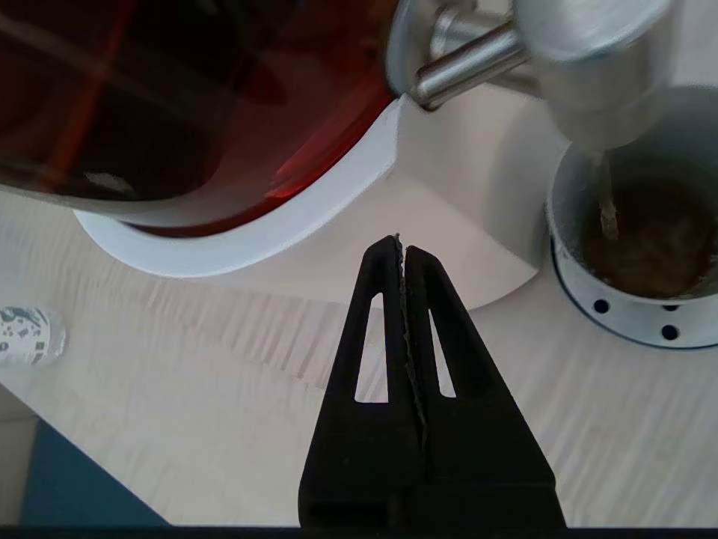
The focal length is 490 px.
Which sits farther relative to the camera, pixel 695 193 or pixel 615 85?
pixel 695 193

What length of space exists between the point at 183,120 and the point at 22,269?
26.66 inches

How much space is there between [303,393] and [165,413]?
0.169 metres

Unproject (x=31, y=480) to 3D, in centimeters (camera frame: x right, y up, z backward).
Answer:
(-72.7, -46.8, -105.7)

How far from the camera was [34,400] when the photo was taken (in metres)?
0.597

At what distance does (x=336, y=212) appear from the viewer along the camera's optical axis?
130 mm

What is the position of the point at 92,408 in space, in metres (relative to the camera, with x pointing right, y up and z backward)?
(-0.301, -0.156, -0.542)

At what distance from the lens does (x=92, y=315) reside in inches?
22.25

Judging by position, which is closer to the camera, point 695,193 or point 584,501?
point 695,193

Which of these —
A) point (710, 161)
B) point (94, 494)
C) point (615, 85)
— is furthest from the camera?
point (94, 494)

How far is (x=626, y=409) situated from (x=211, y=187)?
0.931 feet

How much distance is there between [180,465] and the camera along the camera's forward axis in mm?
467

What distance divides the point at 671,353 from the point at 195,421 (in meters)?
0.397

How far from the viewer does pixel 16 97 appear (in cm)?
9.9

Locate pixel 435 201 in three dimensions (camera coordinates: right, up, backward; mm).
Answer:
(24, 21, -155)

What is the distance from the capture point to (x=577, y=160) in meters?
0.189

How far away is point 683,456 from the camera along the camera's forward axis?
28.2 cm

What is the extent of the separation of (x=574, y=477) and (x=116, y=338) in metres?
0.471

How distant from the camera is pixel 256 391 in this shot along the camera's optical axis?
0.437 meters

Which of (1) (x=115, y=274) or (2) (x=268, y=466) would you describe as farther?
(1) (x=115, y=274)

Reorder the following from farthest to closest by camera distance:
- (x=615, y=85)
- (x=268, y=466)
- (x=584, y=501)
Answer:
(x=268, y=466)
(x=584, y=501)
(x=615, y=85)

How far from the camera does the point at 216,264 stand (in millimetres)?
149

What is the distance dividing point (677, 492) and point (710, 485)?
17 millimetres
